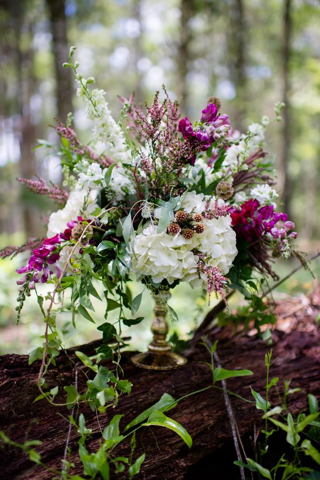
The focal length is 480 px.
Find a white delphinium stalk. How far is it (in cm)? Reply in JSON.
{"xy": [104, 123], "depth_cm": 81.1}
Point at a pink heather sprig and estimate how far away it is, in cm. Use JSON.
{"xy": [80, 147], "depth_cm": 86.1}
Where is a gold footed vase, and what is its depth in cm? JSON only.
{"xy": [159, 341], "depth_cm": 88.7}
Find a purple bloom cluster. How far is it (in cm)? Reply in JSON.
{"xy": [260, 221], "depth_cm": 77.8}
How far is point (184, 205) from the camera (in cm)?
76.8
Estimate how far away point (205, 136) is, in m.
0.762
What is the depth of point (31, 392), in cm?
72.0
